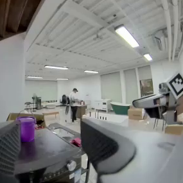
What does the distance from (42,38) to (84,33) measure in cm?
106.4

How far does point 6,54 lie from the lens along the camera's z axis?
114.6 cm

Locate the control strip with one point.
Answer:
(52, 171)

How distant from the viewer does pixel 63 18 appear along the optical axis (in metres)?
1.45

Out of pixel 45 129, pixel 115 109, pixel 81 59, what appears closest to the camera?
pixel 45 129

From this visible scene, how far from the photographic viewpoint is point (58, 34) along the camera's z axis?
193.4 centimetres

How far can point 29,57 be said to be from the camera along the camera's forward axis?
285.3 centimetres

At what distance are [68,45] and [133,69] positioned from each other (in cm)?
429.1

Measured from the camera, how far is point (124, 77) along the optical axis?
19.335 ft

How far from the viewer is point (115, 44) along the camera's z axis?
288.2cm

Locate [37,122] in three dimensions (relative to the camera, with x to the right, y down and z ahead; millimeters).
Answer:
(-768, 512, 1302)

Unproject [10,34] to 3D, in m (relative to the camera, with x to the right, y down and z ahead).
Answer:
(-1.371, -1.016, 1.116)

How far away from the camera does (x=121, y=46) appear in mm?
3137

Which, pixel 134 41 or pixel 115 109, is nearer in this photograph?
pixel 134 41

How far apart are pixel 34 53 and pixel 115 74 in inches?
187.67

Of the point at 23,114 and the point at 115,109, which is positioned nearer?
the point at 23,114

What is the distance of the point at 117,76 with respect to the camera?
6.04 meters

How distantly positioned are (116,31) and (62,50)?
1847mm
